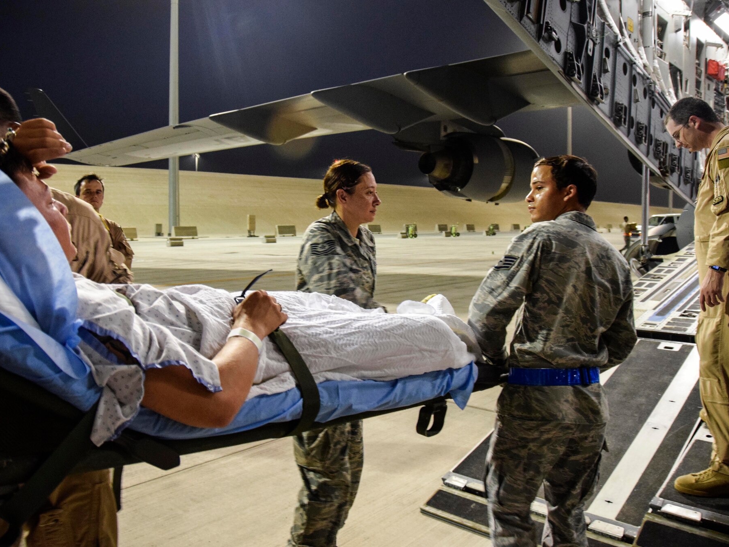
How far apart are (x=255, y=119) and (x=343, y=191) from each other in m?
6.71

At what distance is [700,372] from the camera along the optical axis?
2.64 metres

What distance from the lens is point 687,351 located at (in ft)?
14.0

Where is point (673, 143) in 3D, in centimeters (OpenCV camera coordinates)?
(492, -207, 885)

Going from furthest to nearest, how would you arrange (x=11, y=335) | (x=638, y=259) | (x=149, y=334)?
(x=638, y=259) > (x=149, y=334) > (x=11, y=335)

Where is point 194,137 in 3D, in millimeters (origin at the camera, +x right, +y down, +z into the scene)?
(-3119, -2493, 10045)

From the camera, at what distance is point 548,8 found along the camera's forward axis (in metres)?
5.04

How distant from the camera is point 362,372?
1.67 m

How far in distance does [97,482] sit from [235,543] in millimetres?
694

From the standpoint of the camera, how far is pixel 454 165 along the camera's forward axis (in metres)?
6.83

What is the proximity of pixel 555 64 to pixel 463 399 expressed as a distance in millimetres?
4487

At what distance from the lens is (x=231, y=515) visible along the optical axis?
2405 millimetres

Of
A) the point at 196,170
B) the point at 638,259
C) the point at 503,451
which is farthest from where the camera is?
the point at 196,170

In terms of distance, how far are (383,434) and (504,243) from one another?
24271 millimetres

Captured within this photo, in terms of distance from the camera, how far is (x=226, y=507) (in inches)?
97.0

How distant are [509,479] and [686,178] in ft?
31.2

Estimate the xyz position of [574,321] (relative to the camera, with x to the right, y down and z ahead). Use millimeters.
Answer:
(717, 164, 1890)

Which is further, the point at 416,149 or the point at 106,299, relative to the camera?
the point at 416,149

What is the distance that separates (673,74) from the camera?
9.55m

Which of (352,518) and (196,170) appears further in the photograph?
(196,170)

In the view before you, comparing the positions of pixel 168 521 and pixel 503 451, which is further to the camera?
pixel 168 521

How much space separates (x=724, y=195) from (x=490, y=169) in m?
4.12

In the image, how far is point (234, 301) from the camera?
1.71 meters
